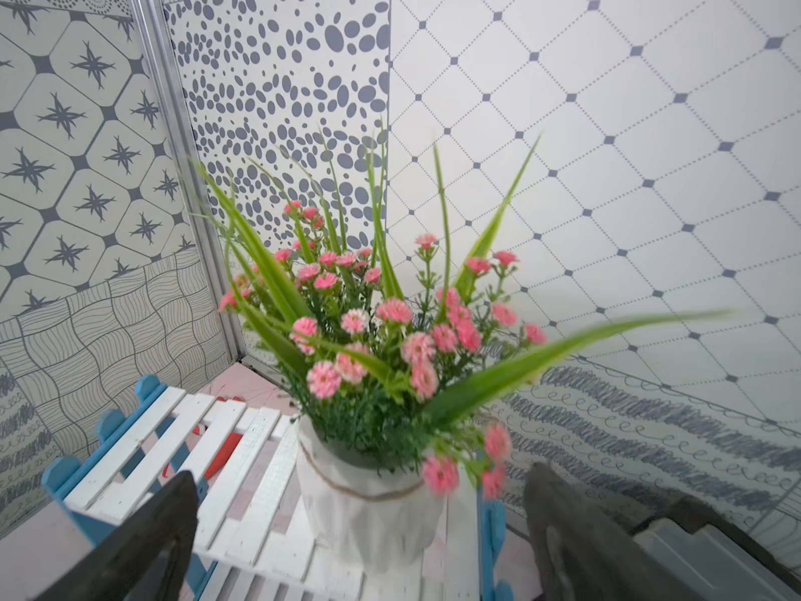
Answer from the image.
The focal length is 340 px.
Please say distance from gripper finger tip until the jute twine at x=402, y=493. Answer in mm.
74
